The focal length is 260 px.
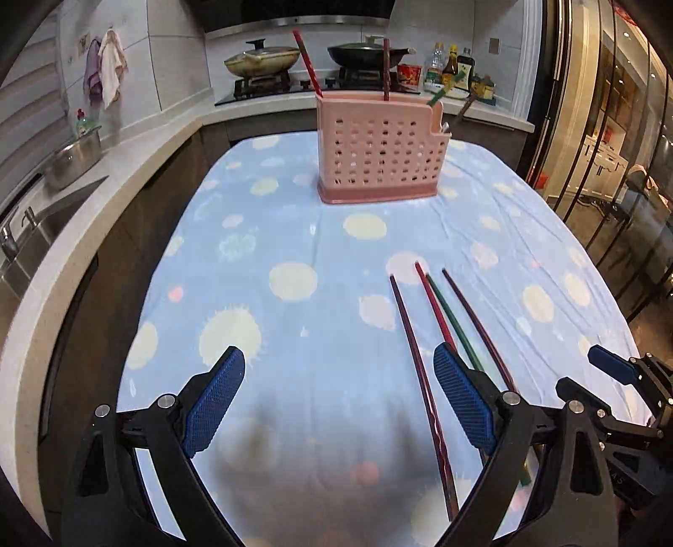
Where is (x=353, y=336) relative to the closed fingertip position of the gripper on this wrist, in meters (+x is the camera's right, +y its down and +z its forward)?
(0.014, 0.019, 0.086)

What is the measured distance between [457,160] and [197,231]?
50.7 cm

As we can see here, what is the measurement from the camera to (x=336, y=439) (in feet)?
0.523

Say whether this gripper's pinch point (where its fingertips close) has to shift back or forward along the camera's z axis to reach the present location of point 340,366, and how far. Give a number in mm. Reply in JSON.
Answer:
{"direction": "forward", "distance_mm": 68}

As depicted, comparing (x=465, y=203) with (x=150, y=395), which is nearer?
(x=150, y=395)

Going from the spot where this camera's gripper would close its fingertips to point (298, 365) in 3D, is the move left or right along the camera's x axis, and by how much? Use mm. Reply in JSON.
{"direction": "left", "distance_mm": 31}

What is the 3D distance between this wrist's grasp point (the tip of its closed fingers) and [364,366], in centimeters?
8.2

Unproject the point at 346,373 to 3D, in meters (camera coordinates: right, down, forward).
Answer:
(0.008, 0.079, 0.195)

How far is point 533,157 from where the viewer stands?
33.41 inches

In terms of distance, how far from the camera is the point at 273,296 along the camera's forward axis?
24.2cm

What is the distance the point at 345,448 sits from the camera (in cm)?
15.5

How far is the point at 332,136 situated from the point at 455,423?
0.318 m

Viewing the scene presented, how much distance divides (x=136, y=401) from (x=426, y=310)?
0.287 m

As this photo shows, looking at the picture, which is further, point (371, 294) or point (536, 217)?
point (536, 217)

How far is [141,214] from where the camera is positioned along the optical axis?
1.331ft

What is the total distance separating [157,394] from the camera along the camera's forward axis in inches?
6.59

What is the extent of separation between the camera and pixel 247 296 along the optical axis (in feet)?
0.790

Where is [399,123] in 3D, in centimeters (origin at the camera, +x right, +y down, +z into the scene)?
(7.7, -18.3, 27.4)

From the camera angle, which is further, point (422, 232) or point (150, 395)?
point (422, 232)

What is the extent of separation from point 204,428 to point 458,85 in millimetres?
1383

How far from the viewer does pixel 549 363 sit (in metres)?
0.187

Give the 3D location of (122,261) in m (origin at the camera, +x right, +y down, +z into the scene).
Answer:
(-0.383, -0.020, 0.343)

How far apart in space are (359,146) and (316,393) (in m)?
0.273

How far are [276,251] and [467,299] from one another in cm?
21.3

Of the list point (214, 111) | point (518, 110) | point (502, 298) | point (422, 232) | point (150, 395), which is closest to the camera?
point (150, 395)

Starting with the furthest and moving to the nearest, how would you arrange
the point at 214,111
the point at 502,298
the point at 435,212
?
1. the point at 214,111
2. the point at 435,212
3. the point at 502,298

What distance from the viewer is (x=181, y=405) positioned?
65mm
